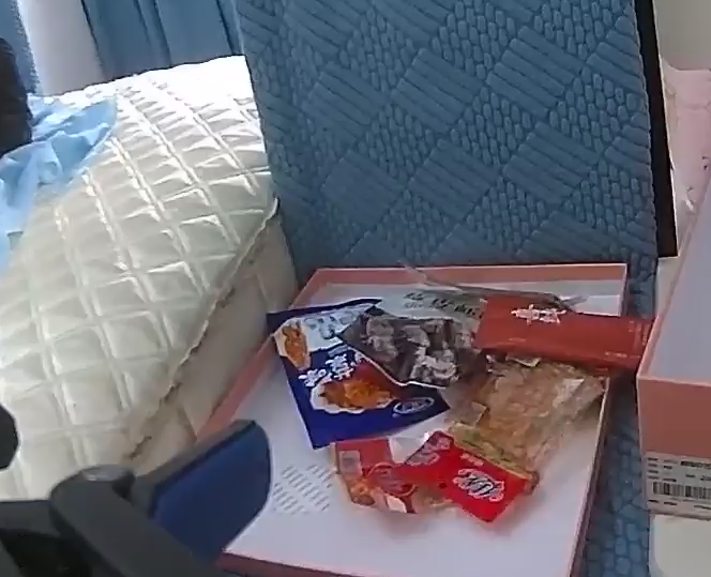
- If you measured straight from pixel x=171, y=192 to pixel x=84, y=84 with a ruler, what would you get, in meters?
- The distance is about 2.087 m.
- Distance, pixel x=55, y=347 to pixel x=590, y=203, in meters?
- 0.463 m
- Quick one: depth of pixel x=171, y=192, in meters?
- It's 0.754 m away.
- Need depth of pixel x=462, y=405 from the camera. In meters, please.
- It's roughly 0.589 m from the lens.
